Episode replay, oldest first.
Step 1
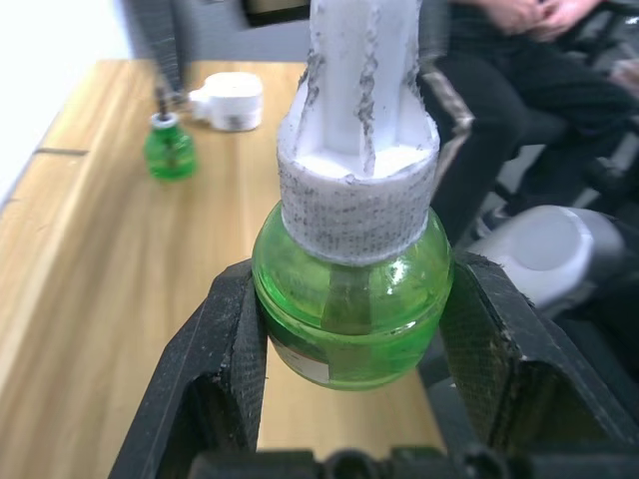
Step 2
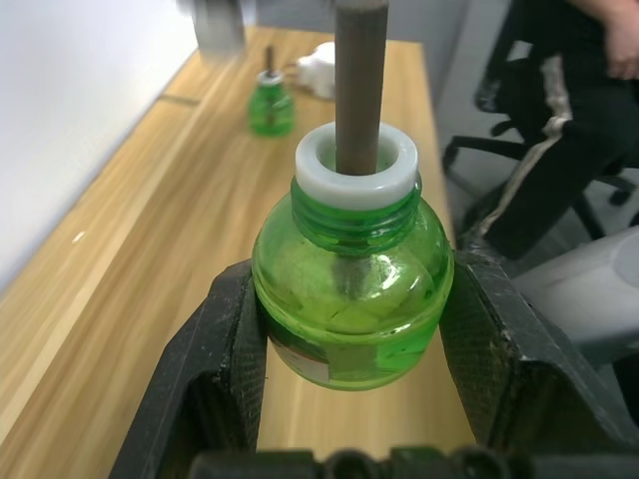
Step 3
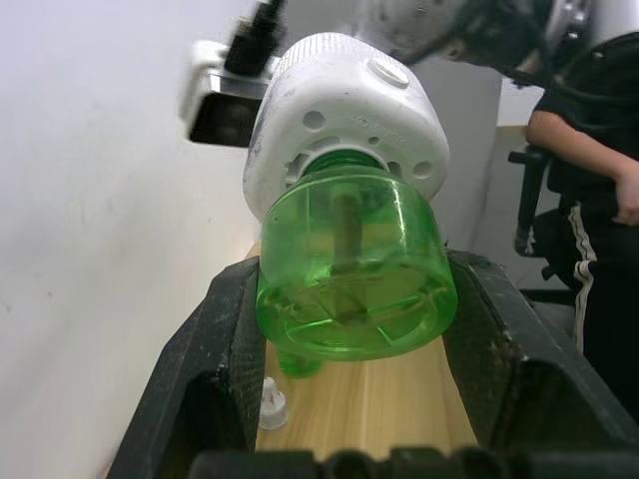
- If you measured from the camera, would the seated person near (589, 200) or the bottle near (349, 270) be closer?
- The bottle.
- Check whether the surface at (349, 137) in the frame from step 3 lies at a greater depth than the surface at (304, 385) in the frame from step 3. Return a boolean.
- False
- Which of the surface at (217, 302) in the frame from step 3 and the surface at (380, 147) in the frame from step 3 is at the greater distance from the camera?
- The surface at (380, 147) in the frame from step 3.
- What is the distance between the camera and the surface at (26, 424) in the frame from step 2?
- About 7.9 inches.
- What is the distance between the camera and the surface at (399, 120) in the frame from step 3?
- About 4.1 inches.
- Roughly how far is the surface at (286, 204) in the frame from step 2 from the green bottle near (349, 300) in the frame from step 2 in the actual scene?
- About 0.9 inches.
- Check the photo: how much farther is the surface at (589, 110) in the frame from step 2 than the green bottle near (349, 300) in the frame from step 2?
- About 29.9 inches.
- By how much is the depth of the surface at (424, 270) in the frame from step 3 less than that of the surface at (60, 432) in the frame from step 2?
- 4.9 inches.
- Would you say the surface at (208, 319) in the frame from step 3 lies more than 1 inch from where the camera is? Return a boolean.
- True
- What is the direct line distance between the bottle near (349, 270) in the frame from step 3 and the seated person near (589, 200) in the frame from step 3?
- About 41.2 inches.
